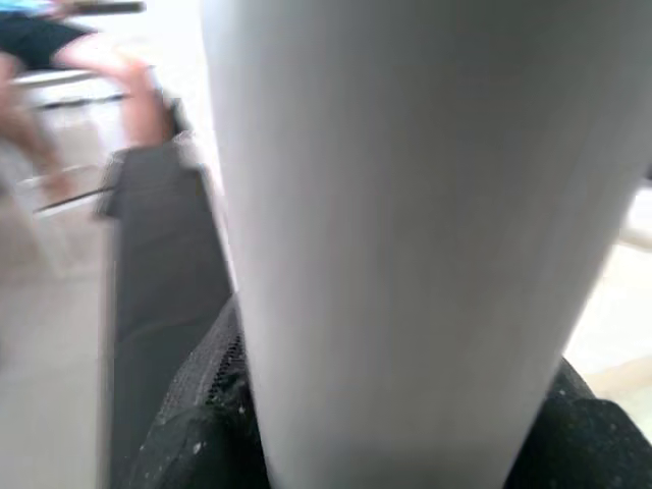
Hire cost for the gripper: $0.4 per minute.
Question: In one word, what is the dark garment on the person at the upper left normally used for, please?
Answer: Clothing

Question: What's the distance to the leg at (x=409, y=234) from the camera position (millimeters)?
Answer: The leg at (x=409, y=234) has a depth from the camera of 46 mm.

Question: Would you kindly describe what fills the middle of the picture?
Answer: A smooth grey tapered surface

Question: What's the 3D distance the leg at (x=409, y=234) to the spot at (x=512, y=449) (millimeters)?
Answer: Going straight from the leg at (x=409, y=234) to the spot at (x=512, y=449) covers 41 mm.

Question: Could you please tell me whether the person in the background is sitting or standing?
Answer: Sitting

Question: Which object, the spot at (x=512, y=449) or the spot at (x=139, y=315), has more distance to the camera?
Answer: As for the spot at (x=512, y=449) and the spot at (x=139, y=315), the farther away is the spot at (x=139, y=315).

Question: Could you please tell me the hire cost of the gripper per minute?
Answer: The gripper costs $0.4 per minute to hire.

